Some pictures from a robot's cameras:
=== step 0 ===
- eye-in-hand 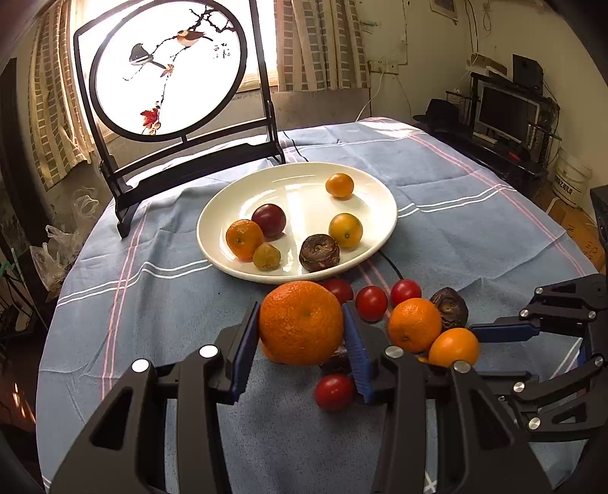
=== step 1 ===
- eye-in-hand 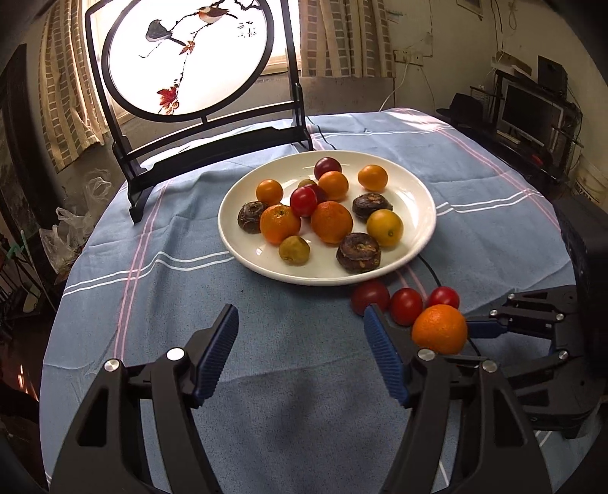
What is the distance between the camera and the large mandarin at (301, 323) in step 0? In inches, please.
3.9
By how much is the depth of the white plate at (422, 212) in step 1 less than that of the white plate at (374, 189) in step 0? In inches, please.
2.8
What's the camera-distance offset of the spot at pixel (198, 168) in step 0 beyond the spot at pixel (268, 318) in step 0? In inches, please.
12.0
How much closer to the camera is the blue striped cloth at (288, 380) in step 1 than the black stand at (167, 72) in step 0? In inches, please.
4.4
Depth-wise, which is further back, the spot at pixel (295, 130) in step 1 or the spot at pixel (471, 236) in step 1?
spot at pixel (295, 130) in step 1
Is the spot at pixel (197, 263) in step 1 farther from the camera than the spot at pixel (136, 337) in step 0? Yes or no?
yes
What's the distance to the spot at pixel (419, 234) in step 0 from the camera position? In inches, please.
10.7
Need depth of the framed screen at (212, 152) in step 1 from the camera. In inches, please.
15.0
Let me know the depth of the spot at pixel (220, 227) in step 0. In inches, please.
11.8
